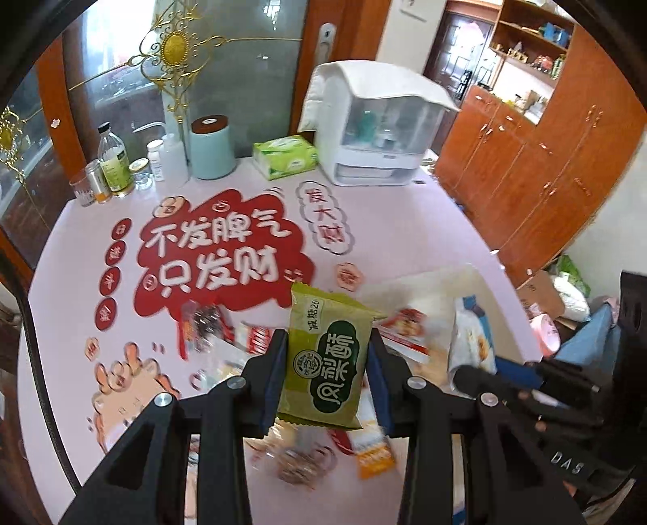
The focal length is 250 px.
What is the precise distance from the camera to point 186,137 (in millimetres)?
451

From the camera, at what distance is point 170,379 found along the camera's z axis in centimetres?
27.8

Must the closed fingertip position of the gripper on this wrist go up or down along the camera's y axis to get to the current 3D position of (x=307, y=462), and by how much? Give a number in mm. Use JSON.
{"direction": "down", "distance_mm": 190}

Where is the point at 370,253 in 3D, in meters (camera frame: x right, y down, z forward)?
(0.092, -0.038, 0.464)

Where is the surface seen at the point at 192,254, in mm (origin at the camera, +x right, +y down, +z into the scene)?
(-230, -34, 400)

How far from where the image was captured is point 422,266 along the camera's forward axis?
1.539ft

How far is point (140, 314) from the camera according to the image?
1.047 ft

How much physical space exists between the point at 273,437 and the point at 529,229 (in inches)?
76.17

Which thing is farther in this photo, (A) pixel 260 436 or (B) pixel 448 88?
(B) pixel 448 88

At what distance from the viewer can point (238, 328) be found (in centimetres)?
33.9

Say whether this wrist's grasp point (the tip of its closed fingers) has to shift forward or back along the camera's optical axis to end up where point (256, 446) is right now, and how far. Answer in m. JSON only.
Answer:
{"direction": "forward", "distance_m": 0.123}

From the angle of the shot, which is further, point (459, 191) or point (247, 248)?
point (459, 191)

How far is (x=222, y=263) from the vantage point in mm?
400

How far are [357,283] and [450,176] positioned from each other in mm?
2052

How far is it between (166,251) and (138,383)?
0.240 m

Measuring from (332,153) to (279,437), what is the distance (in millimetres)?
522

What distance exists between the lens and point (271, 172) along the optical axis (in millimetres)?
524

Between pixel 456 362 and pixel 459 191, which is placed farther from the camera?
pixel 459 191

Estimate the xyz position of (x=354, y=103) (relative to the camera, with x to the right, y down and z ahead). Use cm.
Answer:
(6.1, -32.2, 38.7)

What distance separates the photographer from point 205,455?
0.045m

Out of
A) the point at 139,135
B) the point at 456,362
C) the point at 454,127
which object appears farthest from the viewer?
the point at 454,127

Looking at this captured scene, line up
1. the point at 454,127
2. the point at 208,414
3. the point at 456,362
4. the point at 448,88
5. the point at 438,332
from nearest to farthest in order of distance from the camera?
the point at 208,414 < the point at 456,362 < the point at 438,332 < the point at 454,127 < the point at 448,88

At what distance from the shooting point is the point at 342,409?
10.3cm

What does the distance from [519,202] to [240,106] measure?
72.36 inches

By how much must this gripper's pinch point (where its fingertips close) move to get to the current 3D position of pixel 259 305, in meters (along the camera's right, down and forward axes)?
(-0.096, 0.014, 0.238)

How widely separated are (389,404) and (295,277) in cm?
34.6

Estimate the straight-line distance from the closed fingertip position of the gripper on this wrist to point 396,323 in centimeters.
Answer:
21.6
